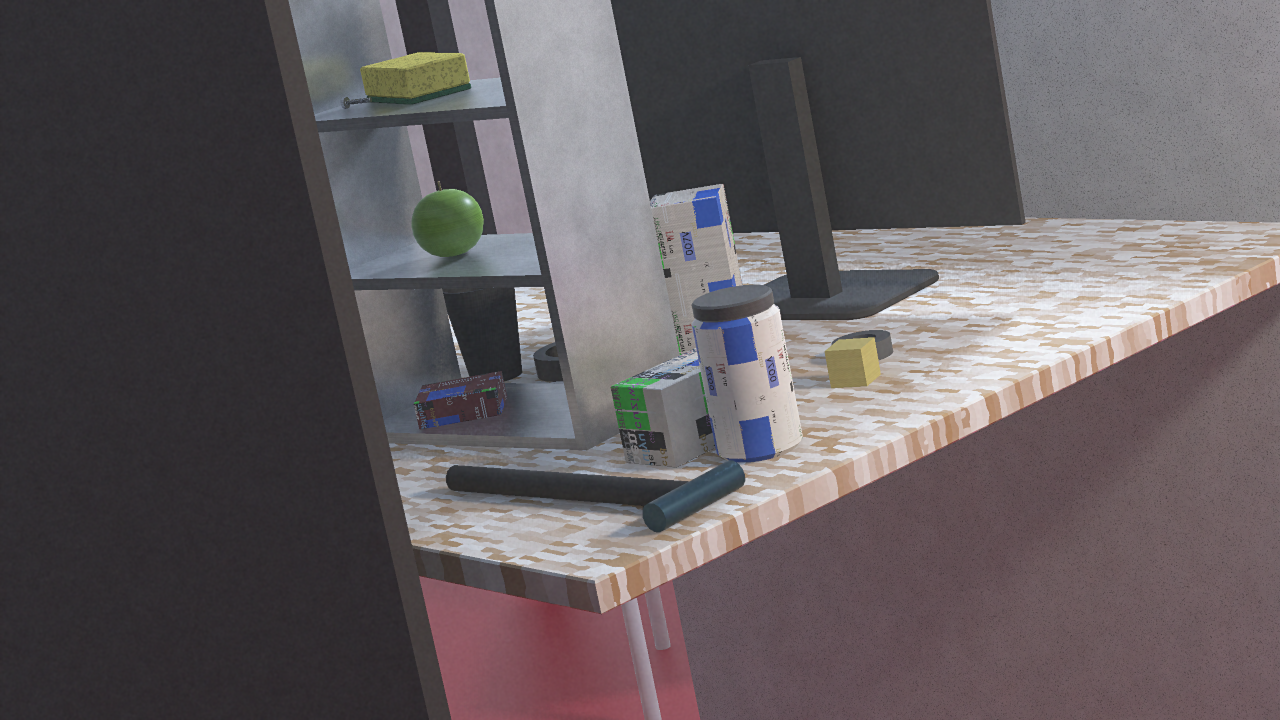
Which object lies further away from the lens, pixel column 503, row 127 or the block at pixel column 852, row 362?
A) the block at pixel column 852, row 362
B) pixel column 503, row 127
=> B) pixel column 503, row 127
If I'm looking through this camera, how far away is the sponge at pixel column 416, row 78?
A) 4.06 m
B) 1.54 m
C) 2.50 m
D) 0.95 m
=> C) 2.50 m
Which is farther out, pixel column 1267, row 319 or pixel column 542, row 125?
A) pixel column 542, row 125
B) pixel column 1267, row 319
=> B) pixel column 1267, row 319
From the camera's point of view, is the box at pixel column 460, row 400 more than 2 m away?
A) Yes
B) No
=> A) Yes
